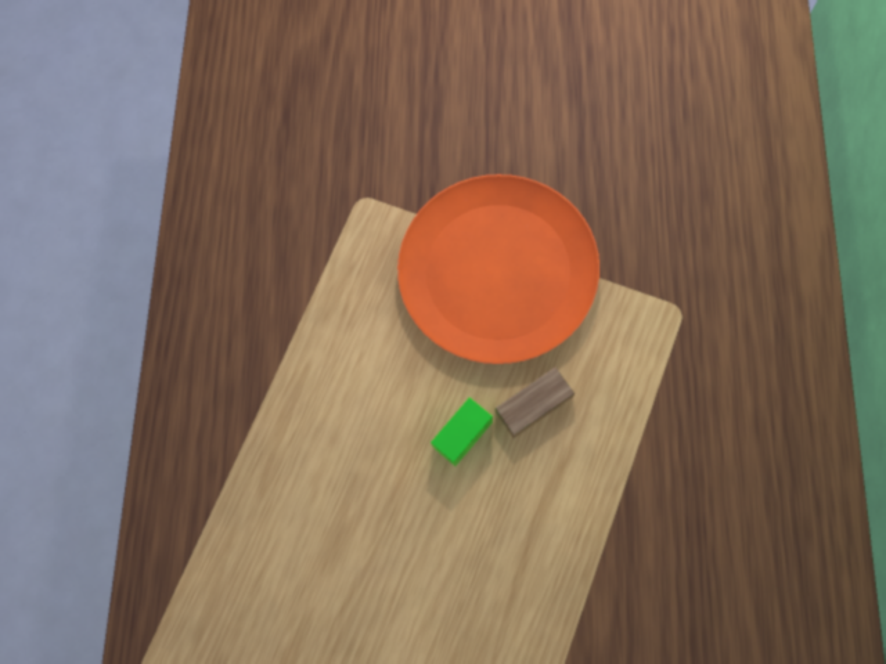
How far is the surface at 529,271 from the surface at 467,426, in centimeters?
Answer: 17.4 centimeters
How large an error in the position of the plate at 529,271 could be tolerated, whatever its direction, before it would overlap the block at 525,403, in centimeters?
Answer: 1.7 centimeters
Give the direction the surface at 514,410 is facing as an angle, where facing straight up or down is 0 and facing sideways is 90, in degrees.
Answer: 0°
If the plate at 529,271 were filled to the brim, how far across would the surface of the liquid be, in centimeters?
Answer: 19.4 centimeters
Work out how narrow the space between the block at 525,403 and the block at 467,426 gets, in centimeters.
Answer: 0.7 centimeters
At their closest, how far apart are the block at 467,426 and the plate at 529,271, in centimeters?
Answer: 3.8 centimeters
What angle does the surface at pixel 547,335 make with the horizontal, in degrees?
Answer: 26°
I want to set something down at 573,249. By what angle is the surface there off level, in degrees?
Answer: 22°
